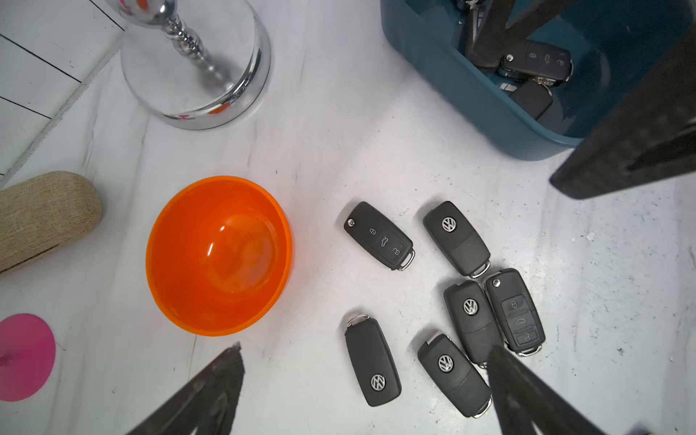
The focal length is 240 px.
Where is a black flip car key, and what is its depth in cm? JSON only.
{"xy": [508, 293], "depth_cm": 20.7}
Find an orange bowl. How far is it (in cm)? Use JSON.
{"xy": [218, 257], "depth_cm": 21.6}
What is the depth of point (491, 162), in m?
0.24
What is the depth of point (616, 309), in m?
0.22
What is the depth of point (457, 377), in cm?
20.1
